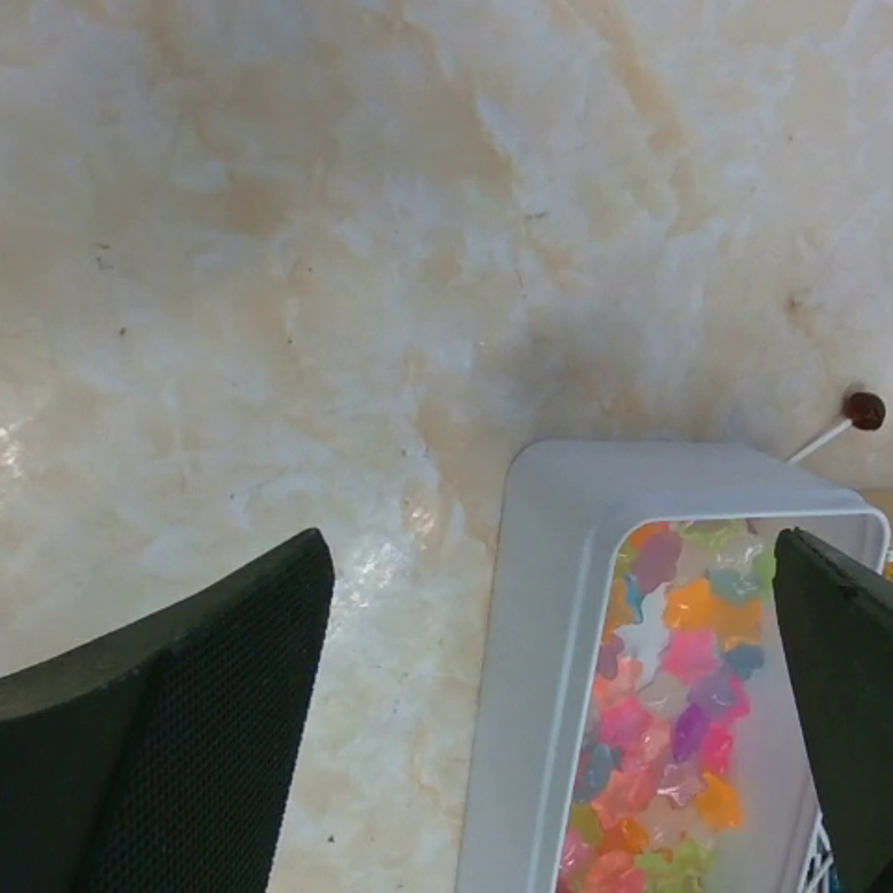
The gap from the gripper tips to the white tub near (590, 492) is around 2.4 in.
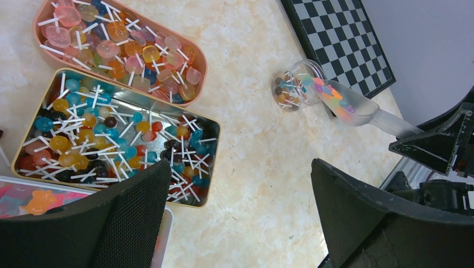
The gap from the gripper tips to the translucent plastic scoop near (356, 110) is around 11.9 in.
